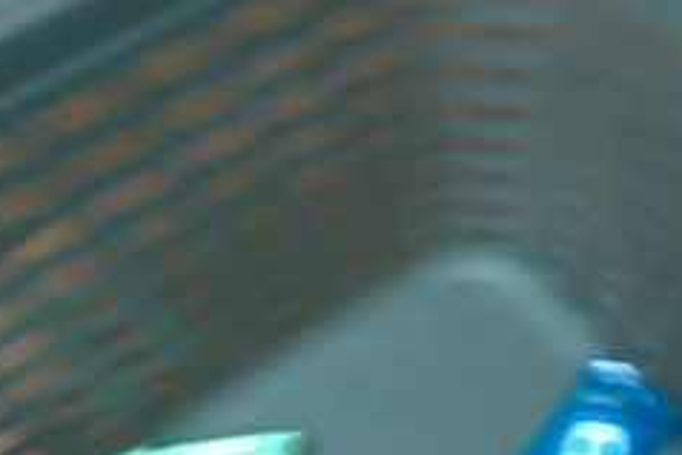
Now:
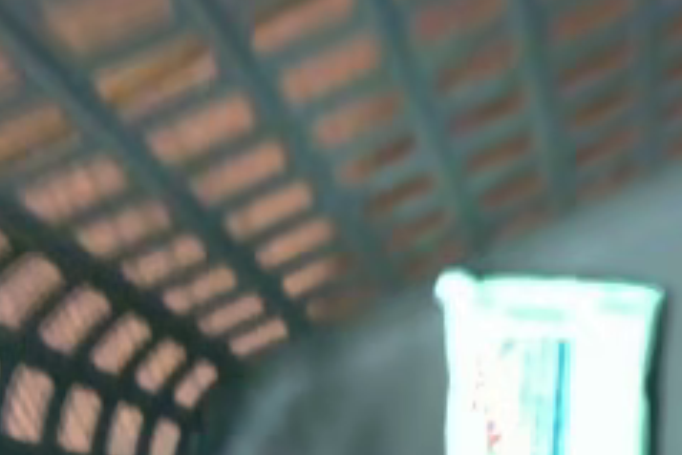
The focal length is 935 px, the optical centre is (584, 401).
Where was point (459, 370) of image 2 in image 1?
out of view
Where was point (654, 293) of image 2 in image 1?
[296, 434]
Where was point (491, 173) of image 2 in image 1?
[139, 372]
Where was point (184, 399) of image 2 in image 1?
out of view
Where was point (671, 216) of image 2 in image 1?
[300, 376]
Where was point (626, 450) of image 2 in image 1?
out of view
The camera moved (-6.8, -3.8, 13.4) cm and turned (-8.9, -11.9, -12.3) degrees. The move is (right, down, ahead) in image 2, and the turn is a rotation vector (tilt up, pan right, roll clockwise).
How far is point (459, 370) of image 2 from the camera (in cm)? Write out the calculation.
Match in image 1: out of view, so can't triangulate
Depth ~ 33.1 cm
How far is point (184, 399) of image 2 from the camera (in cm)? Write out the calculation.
Match in image 1: out of view, so can't triangulate
Depth ~ 33.7 cm
